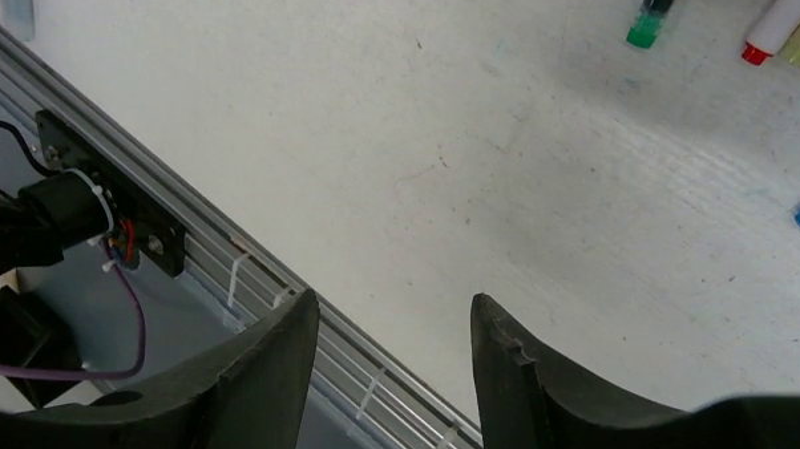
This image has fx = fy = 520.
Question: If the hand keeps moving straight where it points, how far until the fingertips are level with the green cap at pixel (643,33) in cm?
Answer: 9.2

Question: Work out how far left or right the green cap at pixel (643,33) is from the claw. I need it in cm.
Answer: right: 8.6

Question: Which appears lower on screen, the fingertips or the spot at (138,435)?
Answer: the spot at (138,435)

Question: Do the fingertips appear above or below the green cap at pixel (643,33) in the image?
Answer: below

